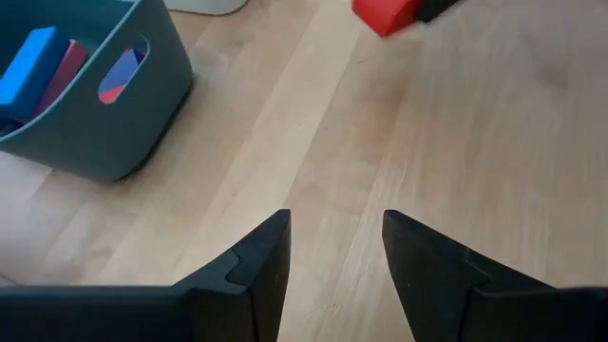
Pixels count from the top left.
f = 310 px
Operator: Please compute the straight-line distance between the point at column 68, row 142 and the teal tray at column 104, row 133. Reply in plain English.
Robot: About 1.9 cm.
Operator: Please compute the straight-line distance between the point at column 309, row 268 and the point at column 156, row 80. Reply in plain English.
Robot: About 15.7 cm.
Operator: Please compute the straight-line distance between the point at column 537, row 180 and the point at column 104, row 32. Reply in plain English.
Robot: About 34.0 cm.
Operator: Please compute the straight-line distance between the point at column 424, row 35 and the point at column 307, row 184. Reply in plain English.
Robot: About 14.6 cm.
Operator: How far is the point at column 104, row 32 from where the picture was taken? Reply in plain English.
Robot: The camera is 26.2 cm from the point at column 104, row 32.
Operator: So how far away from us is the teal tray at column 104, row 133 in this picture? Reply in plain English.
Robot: The camera is 18.1 cm from the teal tray at column 104, row 133.
